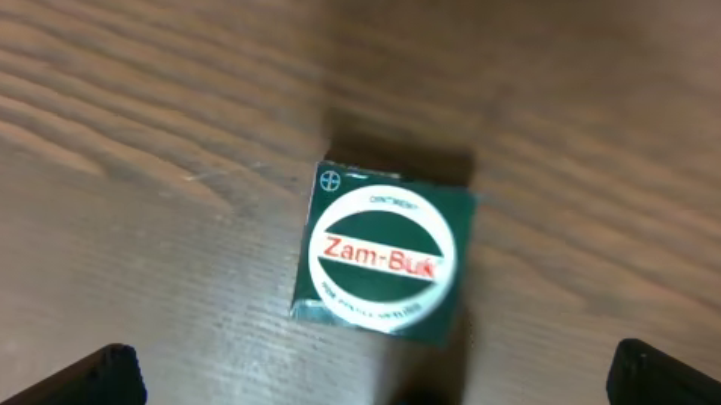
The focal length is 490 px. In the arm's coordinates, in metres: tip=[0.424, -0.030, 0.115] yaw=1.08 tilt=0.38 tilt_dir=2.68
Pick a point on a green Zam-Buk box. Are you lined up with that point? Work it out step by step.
Green Zam-Buk box: pixel (383, 248)
Spot straight below the gripper: (362, 265)
Gap right in the image ≈ 0.008 m
Gap up in the image ≈ 0.006 m
Image right, in the arm's axes = (cos(yaw), sin(yaw)) = (cos(1.08), sin(1.08)) = (0.471, 0.882)
Image up, in the arm's axes = (-sin(yaw), cos(yaw)) = (-0.882, 0.471)
Move = gap right * image right + gap up * image up = 0.008 * (0.471, 0.882) + 0.006 * (-0.882, 0.471) = (-0.002, 0.010) m
Target = tip + move = (0.424, -0.030) + (-0.002, 0.010) = (0.422, -0.020) m
Length of the move = sqrt((-0.002)^2 + 0.010^2) = 0.010 m
Lined up (within 0.02 m)? 0.010 < 0.02, so yes
